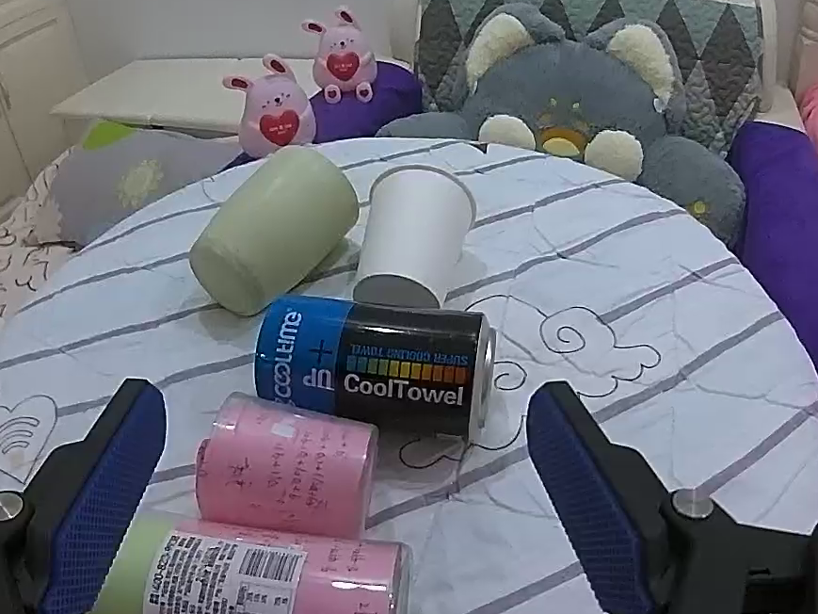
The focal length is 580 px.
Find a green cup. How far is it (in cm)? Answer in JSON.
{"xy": [283, 220], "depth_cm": 36.2}
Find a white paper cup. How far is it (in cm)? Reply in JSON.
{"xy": [419, 225], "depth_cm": 33.9}
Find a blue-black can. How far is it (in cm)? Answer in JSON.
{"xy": [403, 369], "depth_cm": 25.5}
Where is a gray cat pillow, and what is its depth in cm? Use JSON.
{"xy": [601, 97], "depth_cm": 82.7}
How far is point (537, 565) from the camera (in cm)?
21.3
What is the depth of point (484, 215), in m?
0.431
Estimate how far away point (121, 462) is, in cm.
9.2
